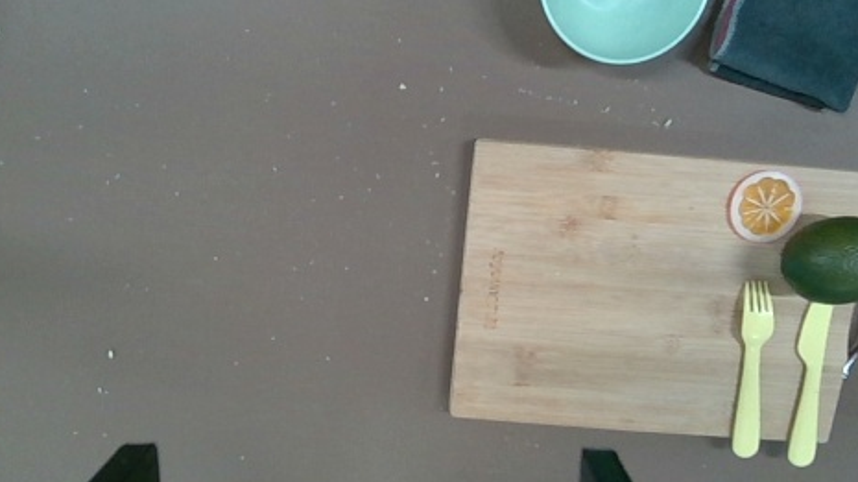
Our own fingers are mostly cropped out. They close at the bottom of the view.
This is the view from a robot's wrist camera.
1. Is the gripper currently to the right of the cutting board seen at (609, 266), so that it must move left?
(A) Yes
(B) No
(B)
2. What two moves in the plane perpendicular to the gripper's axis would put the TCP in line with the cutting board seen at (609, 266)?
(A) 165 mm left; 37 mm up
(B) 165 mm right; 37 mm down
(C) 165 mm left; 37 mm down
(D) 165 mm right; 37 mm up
(B)
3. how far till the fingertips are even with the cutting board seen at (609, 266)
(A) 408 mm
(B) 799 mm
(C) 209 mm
(A)
